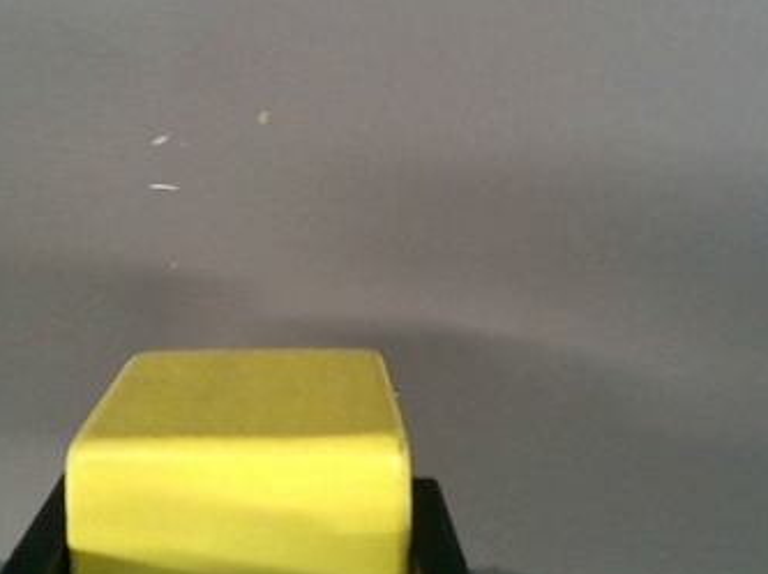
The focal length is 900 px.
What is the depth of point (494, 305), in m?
0.23
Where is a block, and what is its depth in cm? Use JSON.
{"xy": [243, 531], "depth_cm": 12.9}
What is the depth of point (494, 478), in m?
0.25
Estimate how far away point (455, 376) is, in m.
0.24
